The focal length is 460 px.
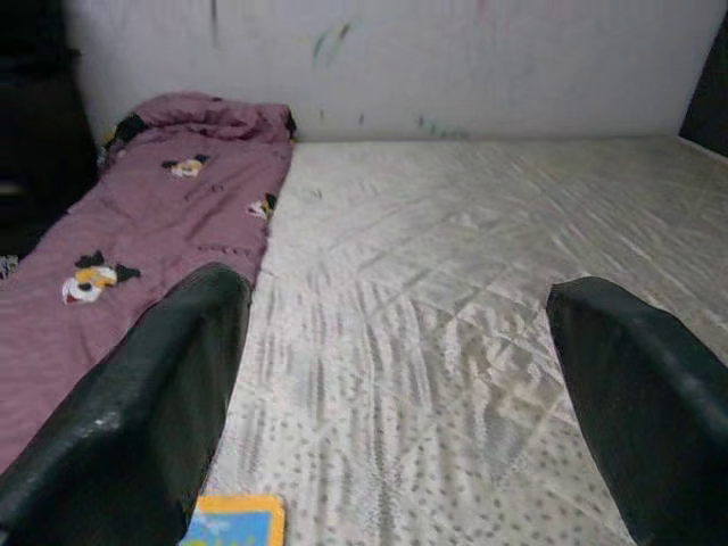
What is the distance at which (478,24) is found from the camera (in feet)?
4.241

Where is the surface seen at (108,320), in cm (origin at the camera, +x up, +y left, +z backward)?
(-7.7, 36.9, -67.0)

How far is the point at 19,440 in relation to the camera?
19.42 inches

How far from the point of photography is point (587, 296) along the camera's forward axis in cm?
8.9

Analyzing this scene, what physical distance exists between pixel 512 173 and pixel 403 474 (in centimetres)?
92.4

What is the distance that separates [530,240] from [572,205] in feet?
0.730

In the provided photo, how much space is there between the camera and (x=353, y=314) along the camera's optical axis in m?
0.712

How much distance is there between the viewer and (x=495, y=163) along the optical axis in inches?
50.03

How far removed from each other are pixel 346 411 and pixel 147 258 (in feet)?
1.552

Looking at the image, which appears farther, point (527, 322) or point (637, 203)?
point (637, 203)

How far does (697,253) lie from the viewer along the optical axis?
2.894 feet

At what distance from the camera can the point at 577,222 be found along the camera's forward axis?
0.981 meters

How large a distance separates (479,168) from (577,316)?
1.198 metres

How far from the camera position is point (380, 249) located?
0.874m

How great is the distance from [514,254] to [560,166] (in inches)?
20.69

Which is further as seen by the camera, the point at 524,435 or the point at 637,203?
the point at 637,203

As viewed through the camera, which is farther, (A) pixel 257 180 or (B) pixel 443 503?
(A) pixel 257 180

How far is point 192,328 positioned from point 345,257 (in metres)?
0.778

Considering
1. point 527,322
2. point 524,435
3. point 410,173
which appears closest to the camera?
point 524,435

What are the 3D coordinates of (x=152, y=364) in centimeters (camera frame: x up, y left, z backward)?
(-1.3, 2.9, -6.3)

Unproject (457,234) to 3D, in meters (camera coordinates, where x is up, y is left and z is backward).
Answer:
(0.064, -0.187, -0.925)

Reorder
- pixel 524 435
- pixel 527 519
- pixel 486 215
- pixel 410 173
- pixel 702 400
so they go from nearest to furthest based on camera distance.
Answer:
pixel 702 400, pixel 527 519, pixel 524 435, pixel 486 215, pixel 410 173

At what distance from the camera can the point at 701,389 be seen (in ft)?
0.202
